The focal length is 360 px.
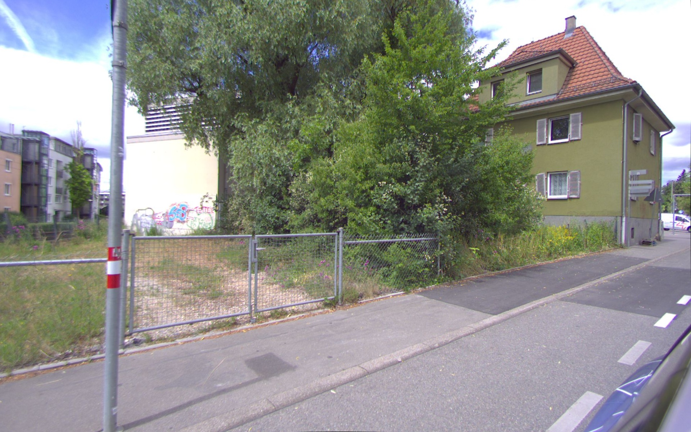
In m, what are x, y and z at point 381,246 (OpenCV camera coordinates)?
(0.88, 0.71, 7.77)

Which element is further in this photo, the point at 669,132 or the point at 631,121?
the point at 669,132

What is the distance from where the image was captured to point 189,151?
79.5 ft

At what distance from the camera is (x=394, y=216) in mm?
7682

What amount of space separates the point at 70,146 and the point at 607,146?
77891 mm

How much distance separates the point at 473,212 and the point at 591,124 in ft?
36.8

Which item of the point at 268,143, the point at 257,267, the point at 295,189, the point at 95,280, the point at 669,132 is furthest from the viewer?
the point at 669,132

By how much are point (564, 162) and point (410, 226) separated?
563 inches

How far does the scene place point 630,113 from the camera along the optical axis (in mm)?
16517

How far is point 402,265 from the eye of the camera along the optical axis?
6.48 metres

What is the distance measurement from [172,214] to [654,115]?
29628mm

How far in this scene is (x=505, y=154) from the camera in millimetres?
10876

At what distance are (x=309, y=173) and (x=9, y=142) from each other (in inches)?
2155

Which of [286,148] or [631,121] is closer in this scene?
[286,148]

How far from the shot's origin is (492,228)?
11018 millimetres

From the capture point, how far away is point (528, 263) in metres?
9.84

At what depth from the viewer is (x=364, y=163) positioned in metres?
8.10

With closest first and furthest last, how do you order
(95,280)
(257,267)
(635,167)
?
(95,280)
(257,267)
(635,167)

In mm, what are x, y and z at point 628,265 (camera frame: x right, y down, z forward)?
(8489, 1525, 10530)

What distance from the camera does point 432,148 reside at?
8246 mm

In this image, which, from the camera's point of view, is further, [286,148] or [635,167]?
[635,167]

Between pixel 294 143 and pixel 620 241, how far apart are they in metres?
14.7

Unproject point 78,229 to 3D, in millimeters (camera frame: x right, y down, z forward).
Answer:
(-12774, 807, 17405)
